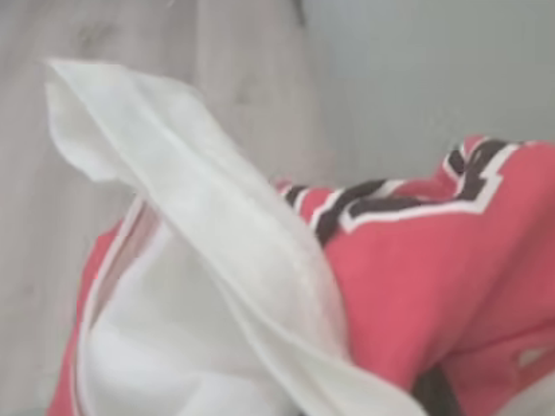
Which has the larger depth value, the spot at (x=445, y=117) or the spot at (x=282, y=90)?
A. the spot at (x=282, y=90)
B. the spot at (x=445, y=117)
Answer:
A
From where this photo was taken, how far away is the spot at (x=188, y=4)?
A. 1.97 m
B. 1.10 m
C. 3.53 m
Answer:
A
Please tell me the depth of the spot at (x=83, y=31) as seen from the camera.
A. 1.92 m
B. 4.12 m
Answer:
A
